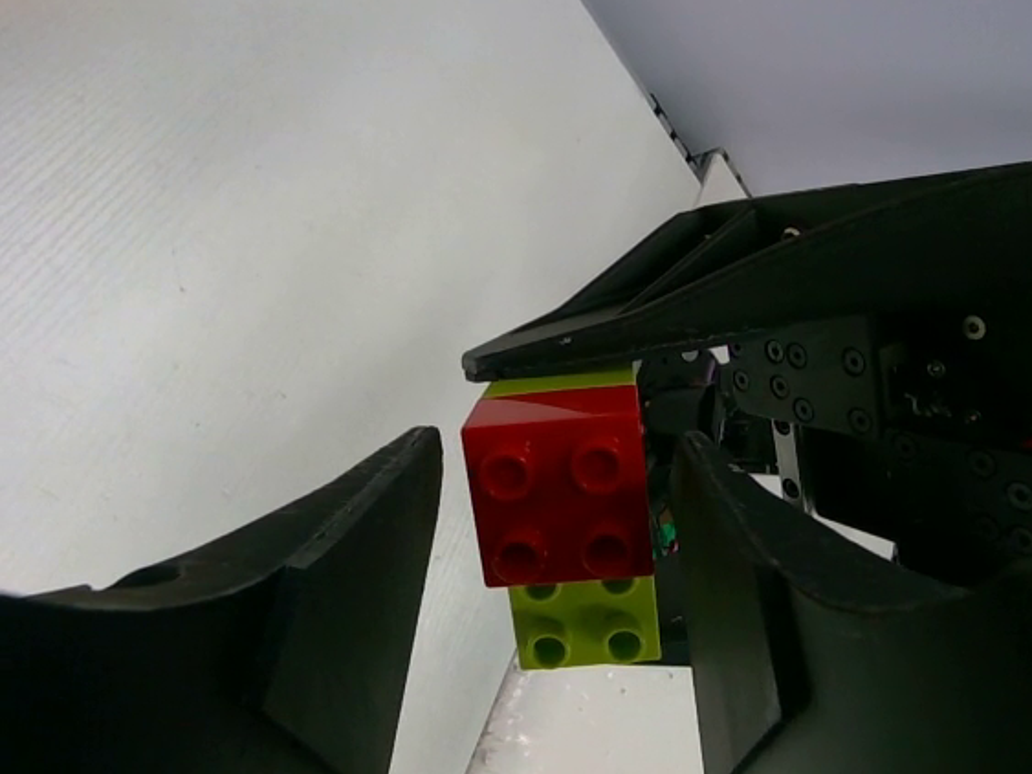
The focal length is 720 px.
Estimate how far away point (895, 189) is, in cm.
14.3
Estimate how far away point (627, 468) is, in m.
0.13
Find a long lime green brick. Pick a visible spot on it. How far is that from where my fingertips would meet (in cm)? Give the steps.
Where the fingertips would meet: at (552, 445), depth ~ 14.9 cm
Long lime green brick: at (583, 622), depth ~ 15.3 cm
Ahead = object depth - fingertip depth = 15.3 - 14.9 = 0.4 cm
Right of the fingertips ~ 0.6 cm
Down from the fingertips ~ 3.8 cm
Straight-line distance = sqrt(ahead**2 + right**2 + down**2) = sqrt(0.4**2 + 0.6**2 + 3.8**2) = 3.9 cm
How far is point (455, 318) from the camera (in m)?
0.45
